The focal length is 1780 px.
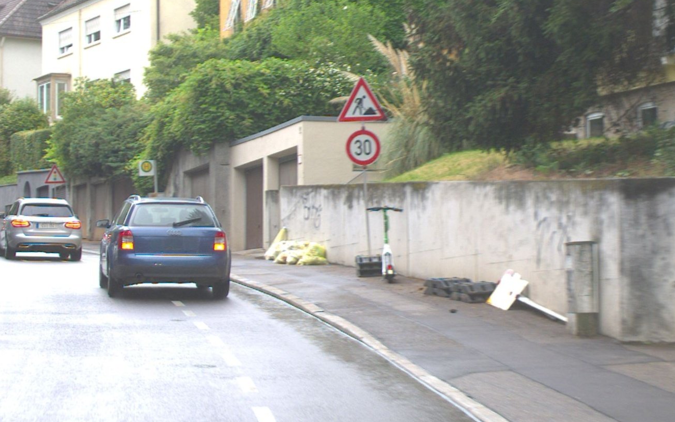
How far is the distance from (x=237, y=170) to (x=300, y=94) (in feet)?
8.52

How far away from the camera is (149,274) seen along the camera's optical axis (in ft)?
79.8

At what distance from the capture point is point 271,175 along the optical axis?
46.0 m

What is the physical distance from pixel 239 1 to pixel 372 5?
1882 cm

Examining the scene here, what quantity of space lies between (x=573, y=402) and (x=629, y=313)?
4685 millimetres

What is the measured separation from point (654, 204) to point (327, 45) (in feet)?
104

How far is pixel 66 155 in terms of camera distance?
223 ft

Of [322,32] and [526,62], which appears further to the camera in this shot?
[322,32]

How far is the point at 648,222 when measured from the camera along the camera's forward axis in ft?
56.6

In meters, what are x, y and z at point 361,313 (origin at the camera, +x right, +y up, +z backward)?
(0.28, -1.21, -21.25)

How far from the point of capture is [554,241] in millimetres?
20483

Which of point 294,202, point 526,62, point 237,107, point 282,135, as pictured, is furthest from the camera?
point 237,107

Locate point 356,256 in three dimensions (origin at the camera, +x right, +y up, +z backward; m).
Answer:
(0.36, -0.84, -33.33)

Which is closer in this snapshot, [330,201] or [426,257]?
[426,257]

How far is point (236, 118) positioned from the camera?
47.0 metres

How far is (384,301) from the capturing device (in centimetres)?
2277

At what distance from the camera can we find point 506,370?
1543cm

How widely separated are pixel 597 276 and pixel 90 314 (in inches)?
259

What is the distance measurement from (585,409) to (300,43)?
1427 inches

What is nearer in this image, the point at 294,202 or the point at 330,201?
the point at 330,201

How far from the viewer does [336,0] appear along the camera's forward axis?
5354cm

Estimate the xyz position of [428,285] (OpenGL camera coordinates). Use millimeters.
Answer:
(1312, -1073, -25734)

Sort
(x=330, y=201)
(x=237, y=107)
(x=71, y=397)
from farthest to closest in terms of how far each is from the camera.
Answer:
(x=237, y=107) > (x=330, y=201) > (x=71, y=397)
